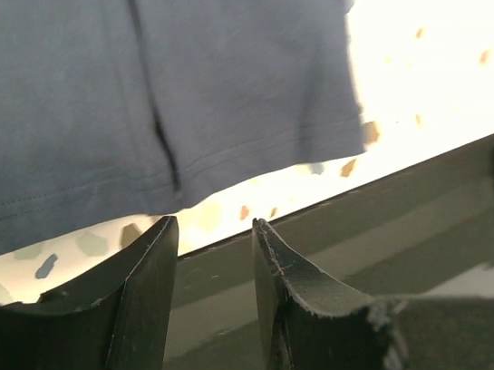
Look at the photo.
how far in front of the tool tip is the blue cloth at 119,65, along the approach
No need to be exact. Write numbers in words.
Eight centimetres
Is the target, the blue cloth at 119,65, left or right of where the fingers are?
Left
